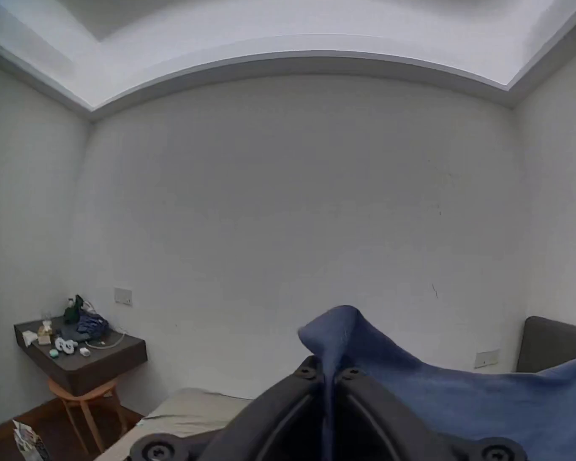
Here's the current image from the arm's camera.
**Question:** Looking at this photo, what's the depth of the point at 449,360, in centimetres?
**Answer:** Approximately 91.7 centimeters.

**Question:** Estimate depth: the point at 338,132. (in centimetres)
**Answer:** The point at 338,132 sits about 118.2 centimeters away.

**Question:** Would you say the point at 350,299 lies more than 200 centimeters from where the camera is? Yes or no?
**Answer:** no

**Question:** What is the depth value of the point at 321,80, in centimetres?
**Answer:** I'd estimate 124.5 centimeters.

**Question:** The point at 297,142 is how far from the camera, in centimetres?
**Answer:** The camera is 121.5 centimeters from the point at 297,142.

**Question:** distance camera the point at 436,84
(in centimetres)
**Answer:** 111.1 centimeters or so.

